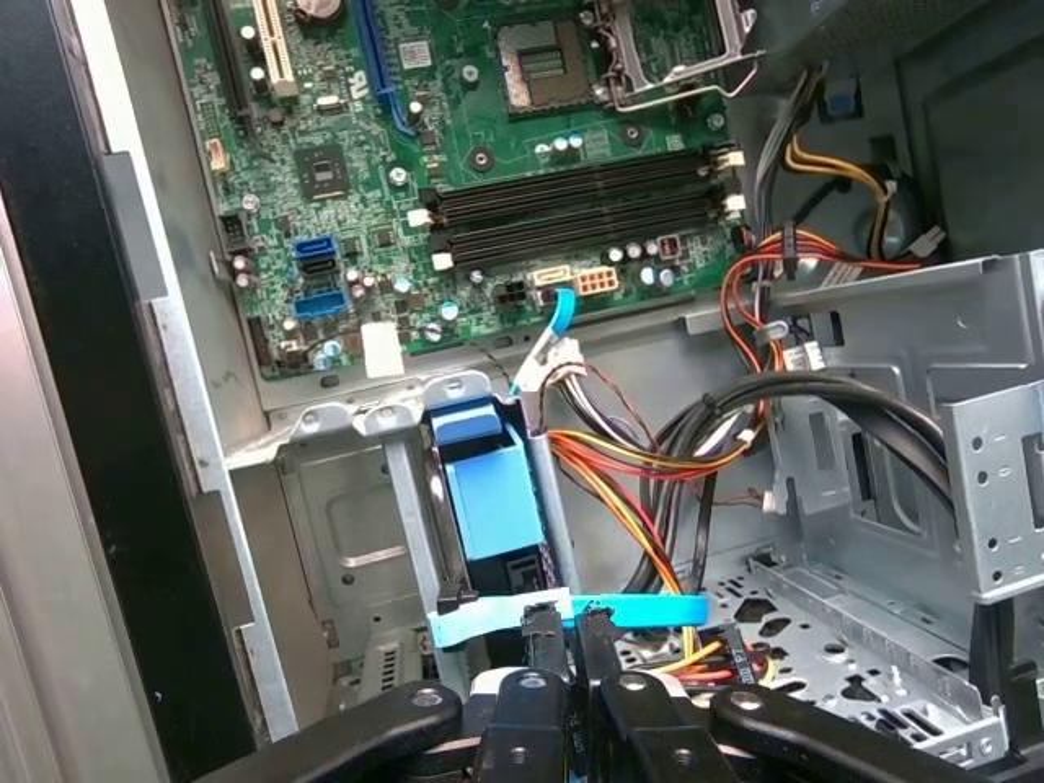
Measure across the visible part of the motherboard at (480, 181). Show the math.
Real size ≈ 24.4 cm
Edges: (213, 190), (733, 174)
Size in the image = sqrt((733 - 213)^2 + (190 - 174)^2) = 520 px
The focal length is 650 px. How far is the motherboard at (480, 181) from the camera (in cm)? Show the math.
Distance = focal length * real size / size in the image = 650 * 24.4 / 520 = 30.5 cm
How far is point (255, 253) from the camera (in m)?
0.292
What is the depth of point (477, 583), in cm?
17.4
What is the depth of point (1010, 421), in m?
0.188
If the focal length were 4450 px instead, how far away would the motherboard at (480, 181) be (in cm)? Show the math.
Distance = focal length * real size / size in the image = 4450 * 24.4 / 520 = 208.8 cm
